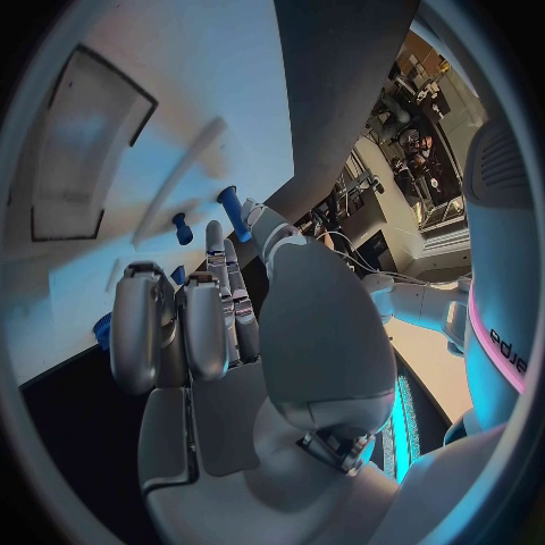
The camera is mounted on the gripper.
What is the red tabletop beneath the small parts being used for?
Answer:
The tabletop beneath the small parts is white or pale, not red.
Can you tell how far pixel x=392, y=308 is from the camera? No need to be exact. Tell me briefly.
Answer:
About 348 millimetres from the camera.
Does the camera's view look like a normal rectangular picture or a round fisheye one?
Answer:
It looks like a round fisheye view, with dark curved edges around the picture.
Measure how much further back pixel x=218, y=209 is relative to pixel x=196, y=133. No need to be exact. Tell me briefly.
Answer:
My estimate is 80 millimetres.
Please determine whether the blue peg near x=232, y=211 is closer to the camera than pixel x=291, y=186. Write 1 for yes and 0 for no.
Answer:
1
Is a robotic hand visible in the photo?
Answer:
Yes, a grey robotic hand is in view.
